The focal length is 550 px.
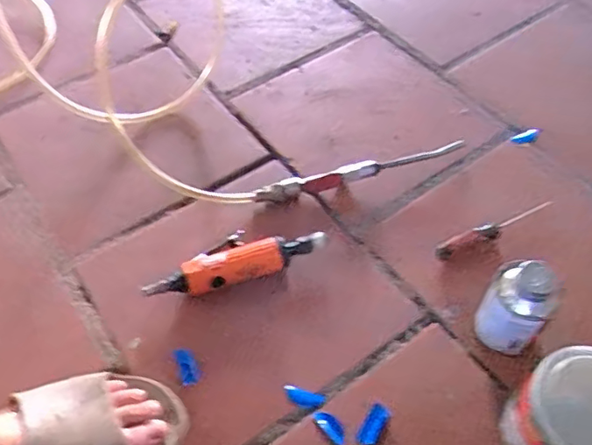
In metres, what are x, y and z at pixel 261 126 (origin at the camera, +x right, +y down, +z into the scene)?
(-0.052, -0.145, 0.830)

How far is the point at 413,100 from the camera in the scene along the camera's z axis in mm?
824

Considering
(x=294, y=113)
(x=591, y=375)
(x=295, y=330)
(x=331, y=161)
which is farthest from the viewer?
(x=294, y=113)

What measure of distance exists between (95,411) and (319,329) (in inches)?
9.90

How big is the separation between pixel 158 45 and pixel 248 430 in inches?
26.49

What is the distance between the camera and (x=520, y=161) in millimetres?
745

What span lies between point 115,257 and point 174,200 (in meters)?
0.109

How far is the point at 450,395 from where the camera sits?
0.569 metres

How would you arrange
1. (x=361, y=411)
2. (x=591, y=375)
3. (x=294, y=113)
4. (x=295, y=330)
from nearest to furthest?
1. (x=591, y=375)
2. (x=361, y=411)
3. (x=295, y=330)
4. (x=294, y=113)

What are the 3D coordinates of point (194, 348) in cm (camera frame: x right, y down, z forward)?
(-11.2, 13.9, 60.7)

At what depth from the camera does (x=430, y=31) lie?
3.357 feet

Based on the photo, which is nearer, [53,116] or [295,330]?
[295,330]

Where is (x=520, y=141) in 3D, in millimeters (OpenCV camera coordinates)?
(312, -112, 763)

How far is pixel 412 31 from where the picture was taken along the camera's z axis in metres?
1.028

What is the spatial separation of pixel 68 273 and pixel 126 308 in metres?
0.096

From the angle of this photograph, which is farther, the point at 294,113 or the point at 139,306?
the point at 294,113

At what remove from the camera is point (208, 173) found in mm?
776

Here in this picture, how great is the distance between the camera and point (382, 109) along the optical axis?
0.828 m

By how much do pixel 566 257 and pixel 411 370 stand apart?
0.825 ft

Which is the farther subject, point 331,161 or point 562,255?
point 331,161

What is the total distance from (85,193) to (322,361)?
1.379 ft

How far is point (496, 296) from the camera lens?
53.4 cm

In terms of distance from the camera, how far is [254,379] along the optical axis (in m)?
0.595
